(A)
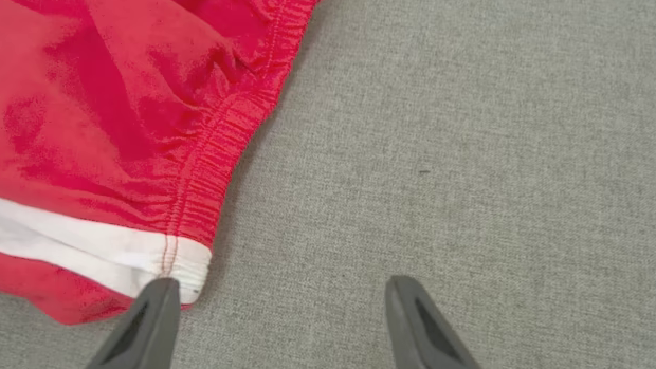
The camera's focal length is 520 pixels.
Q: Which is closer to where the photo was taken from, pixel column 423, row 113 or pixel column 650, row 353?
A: pixel column 650, row 353
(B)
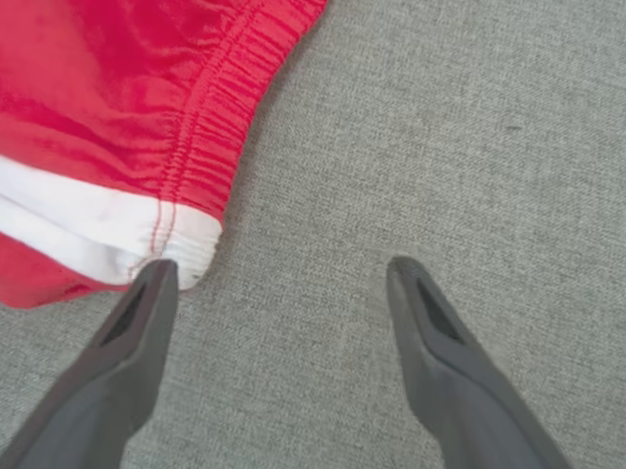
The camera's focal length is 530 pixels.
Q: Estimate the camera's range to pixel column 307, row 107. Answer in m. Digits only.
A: 0.156
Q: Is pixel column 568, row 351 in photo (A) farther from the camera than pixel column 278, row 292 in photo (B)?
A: Yes
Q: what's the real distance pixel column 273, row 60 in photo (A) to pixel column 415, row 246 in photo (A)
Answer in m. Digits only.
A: 0.099
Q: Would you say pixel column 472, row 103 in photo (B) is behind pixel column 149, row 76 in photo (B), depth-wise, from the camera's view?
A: Yes
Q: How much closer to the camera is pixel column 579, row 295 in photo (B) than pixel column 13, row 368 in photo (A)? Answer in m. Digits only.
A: 0.032
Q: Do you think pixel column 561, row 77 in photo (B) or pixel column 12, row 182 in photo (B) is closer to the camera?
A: pixel column 12, row 182 in photo (B)
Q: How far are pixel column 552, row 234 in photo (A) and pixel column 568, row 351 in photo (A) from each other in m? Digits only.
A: 0.044
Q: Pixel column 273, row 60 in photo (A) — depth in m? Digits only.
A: 0.227
